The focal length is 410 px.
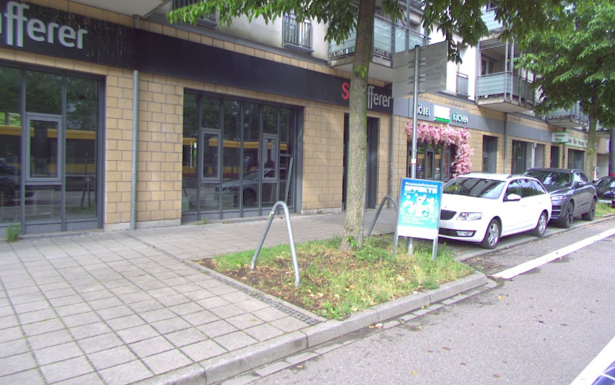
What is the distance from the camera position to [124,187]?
316 inches

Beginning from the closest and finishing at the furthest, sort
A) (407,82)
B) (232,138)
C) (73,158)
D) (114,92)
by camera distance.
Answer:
(407,82) → (114,92) → (73,158) → (232,138)

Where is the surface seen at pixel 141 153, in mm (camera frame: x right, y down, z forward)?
(-3449, -765, 8206)

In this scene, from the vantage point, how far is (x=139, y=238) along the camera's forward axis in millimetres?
7188

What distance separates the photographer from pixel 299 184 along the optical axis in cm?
1163

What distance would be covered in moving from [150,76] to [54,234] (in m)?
3.49

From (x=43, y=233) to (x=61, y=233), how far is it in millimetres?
284

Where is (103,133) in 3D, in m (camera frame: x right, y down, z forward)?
(-4.14, -1.15, 7.97)

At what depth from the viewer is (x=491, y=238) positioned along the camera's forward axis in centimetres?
838

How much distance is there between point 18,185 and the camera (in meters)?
7.17

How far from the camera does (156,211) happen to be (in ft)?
27.9

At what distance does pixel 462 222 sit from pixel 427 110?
805 centimetres

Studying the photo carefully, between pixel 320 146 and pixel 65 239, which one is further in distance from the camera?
pixel 320 146

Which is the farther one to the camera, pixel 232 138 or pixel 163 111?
pixel 232 138

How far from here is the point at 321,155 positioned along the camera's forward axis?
1179 centimetres

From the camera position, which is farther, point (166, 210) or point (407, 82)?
point (166, 210)

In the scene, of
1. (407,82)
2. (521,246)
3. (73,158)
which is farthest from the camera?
(73,158)

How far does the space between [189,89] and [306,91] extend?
328 cm

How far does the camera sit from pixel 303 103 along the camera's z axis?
11170 mm

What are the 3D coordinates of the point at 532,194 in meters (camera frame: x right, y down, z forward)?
(5.23, 0.03, 9.75)

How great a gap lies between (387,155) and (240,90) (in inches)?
243

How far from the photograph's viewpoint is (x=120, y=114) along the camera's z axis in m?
7.84

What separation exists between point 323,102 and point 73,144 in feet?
30.3
